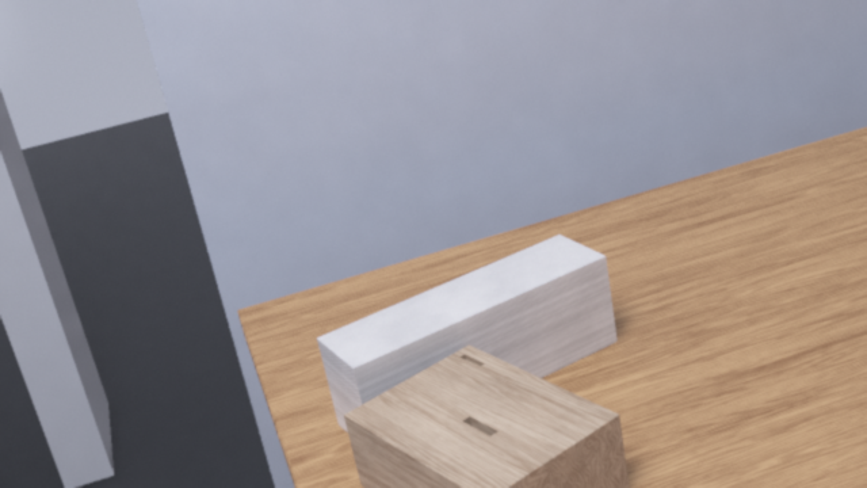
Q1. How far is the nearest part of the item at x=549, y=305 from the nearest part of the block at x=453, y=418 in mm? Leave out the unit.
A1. 6

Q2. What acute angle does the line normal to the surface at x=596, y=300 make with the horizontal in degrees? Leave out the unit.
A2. 0

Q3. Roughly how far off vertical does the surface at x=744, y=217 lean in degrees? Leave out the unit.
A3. 90

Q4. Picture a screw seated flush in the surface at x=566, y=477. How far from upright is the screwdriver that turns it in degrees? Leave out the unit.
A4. 90

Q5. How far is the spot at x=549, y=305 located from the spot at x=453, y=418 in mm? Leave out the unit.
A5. 180

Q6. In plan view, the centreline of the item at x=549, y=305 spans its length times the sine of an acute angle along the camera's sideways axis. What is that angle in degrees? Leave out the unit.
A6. 64

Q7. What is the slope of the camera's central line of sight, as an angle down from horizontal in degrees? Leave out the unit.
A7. 24

